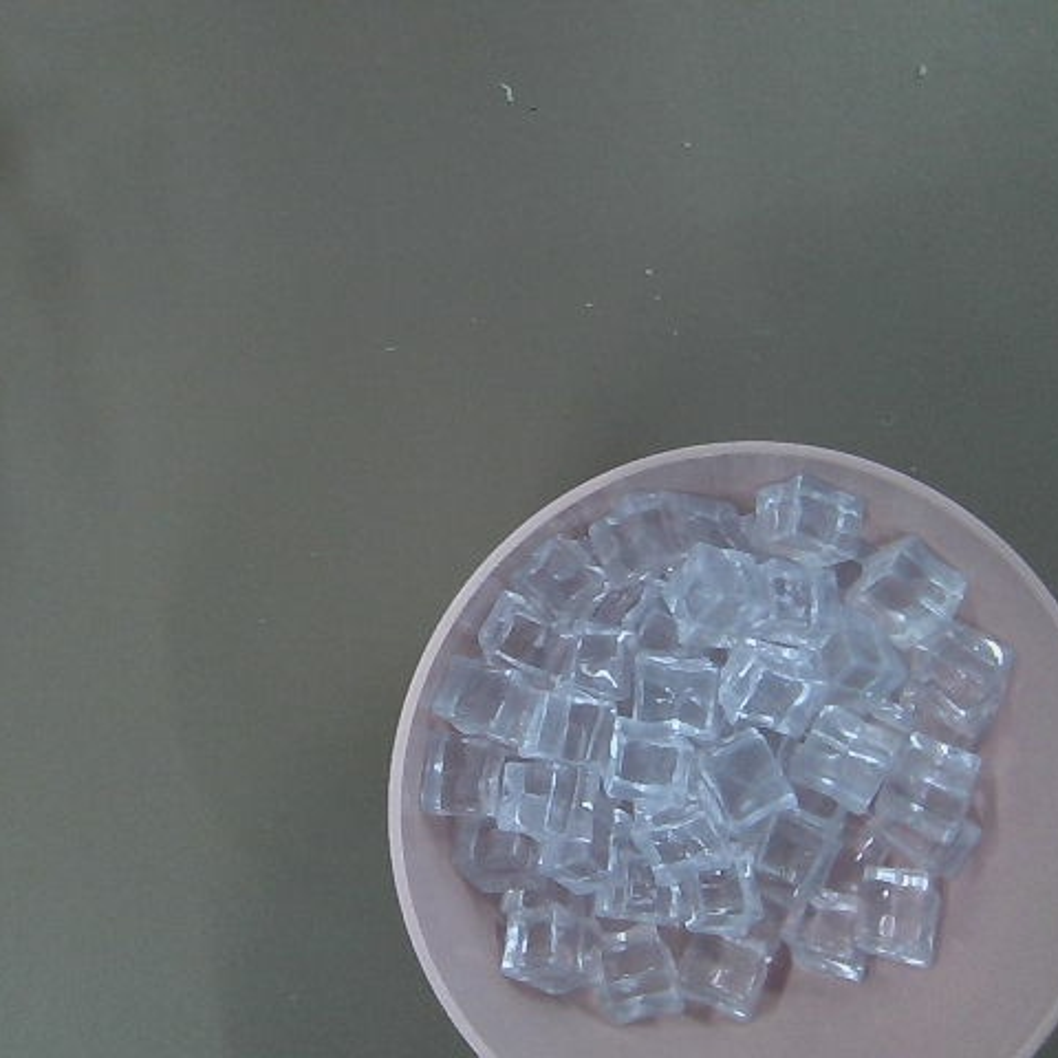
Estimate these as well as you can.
| the ice at (909, 589) - width | 1.2 in. |
